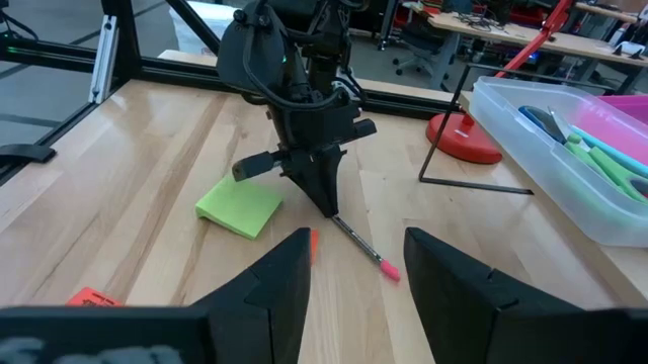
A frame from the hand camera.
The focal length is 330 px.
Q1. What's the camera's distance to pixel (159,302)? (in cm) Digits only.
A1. 29

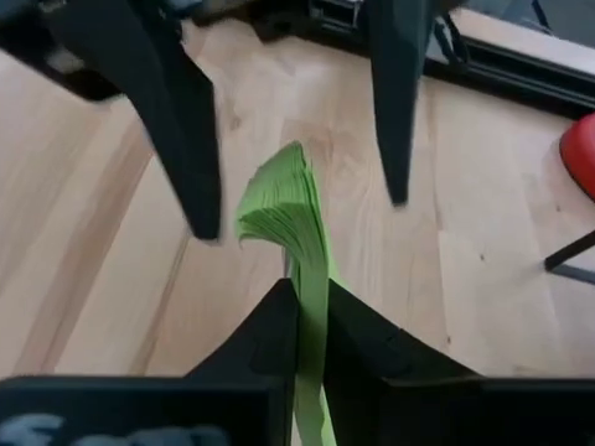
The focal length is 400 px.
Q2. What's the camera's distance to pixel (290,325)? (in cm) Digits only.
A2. 8

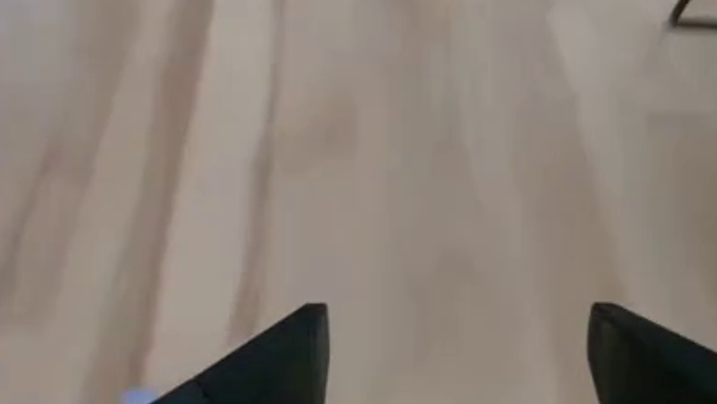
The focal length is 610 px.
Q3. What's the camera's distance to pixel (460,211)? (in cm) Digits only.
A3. 33

